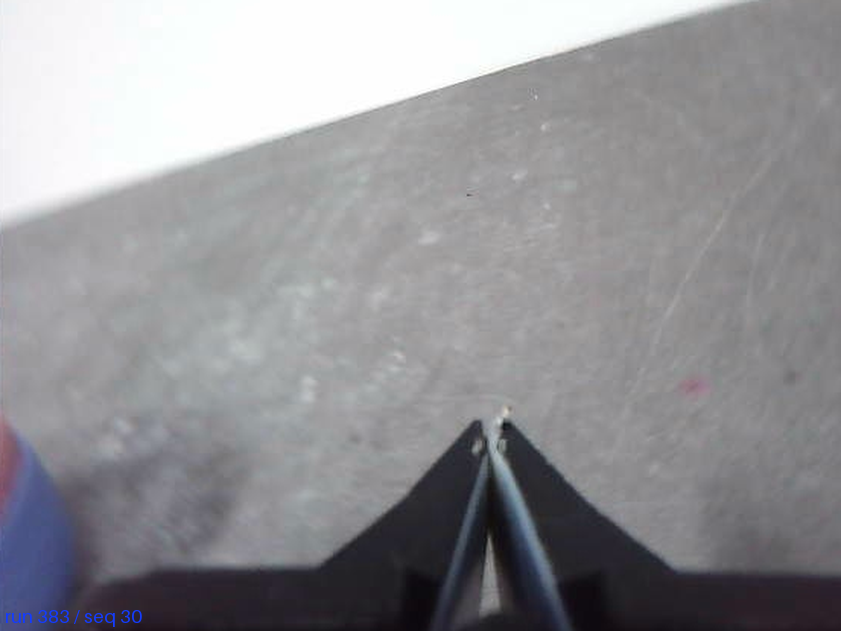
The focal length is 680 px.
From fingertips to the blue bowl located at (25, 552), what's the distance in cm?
20.8 centimetres away.

